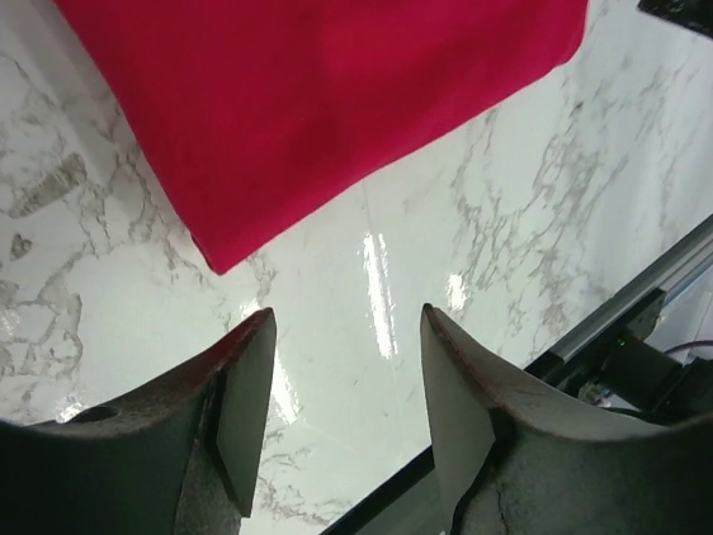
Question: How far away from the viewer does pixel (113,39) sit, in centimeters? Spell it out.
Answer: thirteen centimetres

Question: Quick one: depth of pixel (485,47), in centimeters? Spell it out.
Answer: twenty-one centimetres

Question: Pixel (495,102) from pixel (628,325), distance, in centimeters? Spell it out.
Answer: thirty-nine centimetres

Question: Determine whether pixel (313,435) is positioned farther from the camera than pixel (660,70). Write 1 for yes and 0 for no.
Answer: 0

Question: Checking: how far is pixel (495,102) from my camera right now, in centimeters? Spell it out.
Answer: twenty-three centimetres

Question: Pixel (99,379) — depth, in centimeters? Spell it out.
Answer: nineteen centimetres

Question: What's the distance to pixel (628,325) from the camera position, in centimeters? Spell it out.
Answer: fifty-two centimetres

